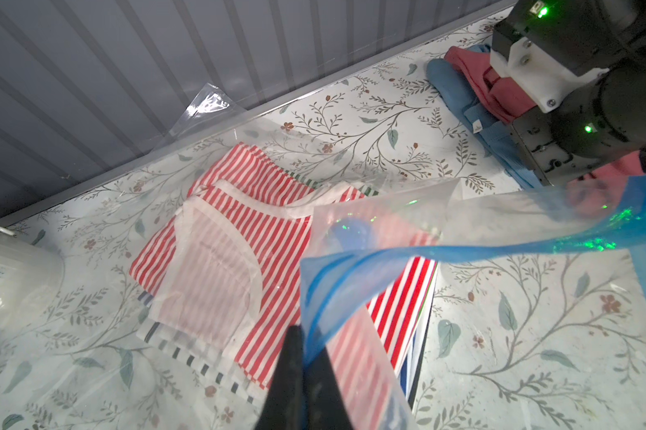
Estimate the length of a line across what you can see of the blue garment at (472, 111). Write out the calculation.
True size ≈ 20.7 cm
Endpoints: (429, 61), (537, 187)
Apparent size = √((537 − 429)² + (187 − 61)²) = 166 px
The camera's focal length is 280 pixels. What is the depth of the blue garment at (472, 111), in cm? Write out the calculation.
Depth = focal length × true size ÷ apparent size = 280 × 20.7 ÷ 166 = 34.9 cm
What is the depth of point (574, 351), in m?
0.24
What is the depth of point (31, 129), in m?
0.38
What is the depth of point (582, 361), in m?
0.23
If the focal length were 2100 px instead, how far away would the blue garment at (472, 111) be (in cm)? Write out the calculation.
Depth = focal length × true size ÷ apparent size = 2100 × 20.7 ÷ 166 = 261.9 cm
